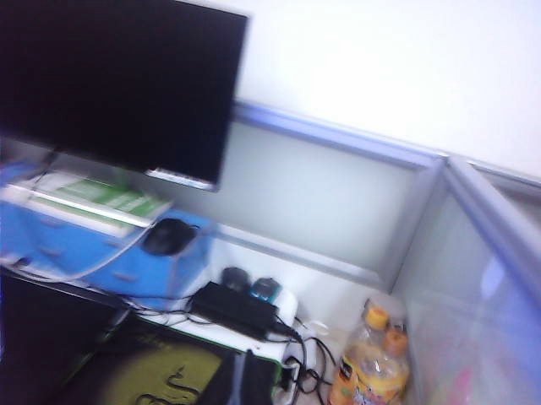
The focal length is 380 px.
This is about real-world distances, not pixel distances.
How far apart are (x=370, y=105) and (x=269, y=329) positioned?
0.461 meters

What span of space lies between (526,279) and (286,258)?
54.2 cm

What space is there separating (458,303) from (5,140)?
0.966m

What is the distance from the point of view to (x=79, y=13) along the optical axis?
65.6 centimetres

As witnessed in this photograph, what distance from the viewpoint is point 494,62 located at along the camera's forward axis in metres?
0.682

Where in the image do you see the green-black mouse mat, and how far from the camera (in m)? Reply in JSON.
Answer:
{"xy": [161, 371], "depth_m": 0.584}

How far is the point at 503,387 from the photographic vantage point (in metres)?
0.344

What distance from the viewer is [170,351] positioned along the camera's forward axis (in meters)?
0.624

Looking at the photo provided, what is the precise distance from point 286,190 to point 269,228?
3.91 inches

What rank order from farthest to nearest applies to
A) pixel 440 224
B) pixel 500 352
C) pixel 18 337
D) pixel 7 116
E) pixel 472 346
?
pixel 7 116, pixel 440 224, pixel 18 337, pixel 472 346, pixel 500 352

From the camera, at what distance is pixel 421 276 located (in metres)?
0.657

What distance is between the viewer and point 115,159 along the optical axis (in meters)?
0.739

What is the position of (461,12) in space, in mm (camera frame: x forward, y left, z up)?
(663, -321, 326)

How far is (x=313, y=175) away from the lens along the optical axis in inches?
31.54

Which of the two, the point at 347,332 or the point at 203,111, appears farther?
the point at 347,332

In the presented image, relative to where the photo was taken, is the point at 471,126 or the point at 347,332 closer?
the point at 471,126

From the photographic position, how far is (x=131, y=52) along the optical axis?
0.664 m

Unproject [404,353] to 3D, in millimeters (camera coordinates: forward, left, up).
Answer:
(556, -186, -219)
